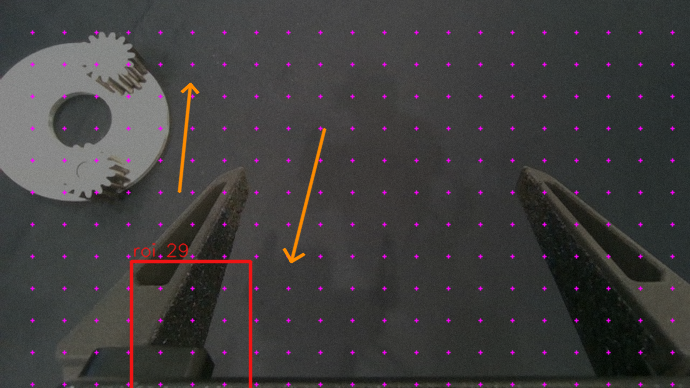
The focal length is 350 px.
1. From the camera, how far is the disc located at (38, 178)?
11.2 inches
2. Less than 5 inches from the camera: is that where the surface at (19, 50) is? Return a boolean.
false
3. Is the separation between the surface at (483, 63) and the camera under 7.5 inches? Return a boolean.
false
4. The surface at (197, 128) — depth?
12.4 inches
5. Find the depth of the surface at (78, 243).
11.4 inches
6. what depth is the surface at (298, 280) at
12.1 inches
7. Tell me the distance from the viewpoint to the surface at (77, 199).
11.4 inches
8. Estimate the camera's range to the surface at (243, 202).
4.8 inches
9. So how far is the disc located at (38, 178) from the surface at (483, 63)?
16.5 inches
